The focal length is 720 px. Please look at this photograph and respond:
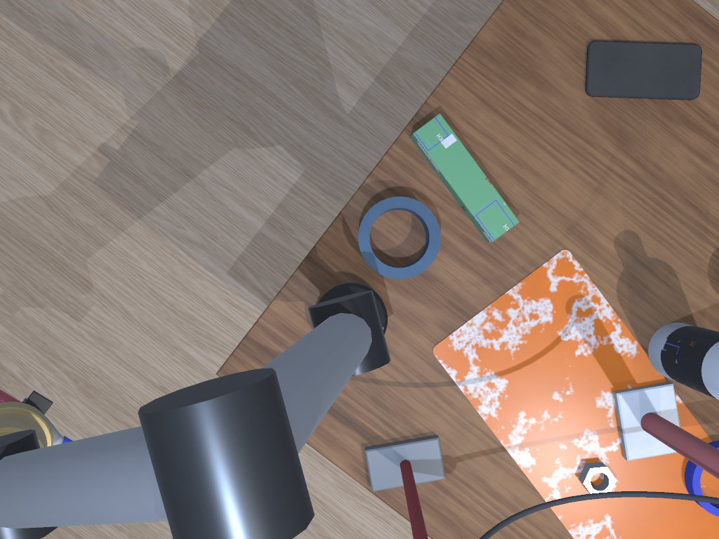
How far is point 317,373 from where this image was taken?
50.2cm

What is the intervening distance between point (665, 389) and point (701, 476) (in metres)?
0.134

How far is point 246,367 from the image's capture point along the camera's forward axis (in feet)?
3.166

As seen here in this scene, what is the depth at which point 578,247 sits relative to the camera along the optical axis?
95.9cm

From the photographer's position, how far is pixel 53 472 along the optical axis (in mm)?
455

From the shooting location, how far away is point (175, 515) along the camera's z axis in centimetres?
35.0

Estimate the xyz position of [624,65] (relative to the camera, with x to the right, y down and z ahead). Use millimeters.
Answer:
(347, -267, 943)

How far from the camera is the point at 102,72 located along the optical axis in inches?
72.81

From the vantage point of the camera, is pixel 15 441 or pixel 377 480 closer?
pixel 15 441

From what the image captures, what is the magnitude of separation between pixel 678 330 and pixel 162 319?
132.7 centimetres

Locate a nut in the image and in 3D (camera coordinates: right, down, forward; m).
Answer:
(592, 470), at (0.307, 0.265, 0.948)

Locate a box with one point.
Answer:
(464, 178)

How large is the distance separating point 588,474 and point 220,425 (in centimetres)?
73.6

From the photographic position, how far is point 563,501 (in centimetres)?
74.3

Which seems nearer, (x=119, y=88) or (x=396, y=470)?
(x=396, y=470)

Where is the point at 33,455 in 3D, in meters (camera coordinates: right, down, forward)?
(-0.227, 0.130, 0.501)

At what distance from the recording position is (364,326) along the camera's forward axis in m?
0.737

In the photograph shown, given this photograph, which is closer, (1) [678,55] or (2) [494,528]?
(2) [494,528]

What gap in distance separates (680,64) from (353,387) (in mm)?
604
